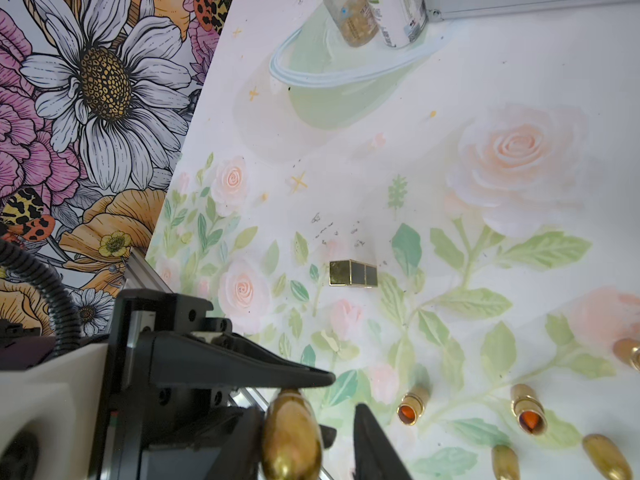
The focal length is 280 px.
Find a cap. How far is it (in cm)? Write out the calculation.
Location: (291, 439)
Endpoints: (261, 441), (321, 441)
Apparent size = 321 - 261 = 60 px
Real size ≈ 1.8 cm
Depth = focal length * real size / apparent size = 280 * 1.8 / 60 = 8.4 cm
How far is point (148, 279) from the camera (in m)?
0.576
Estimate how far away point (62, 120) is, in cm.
46.0
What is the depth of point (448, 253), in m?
0.281
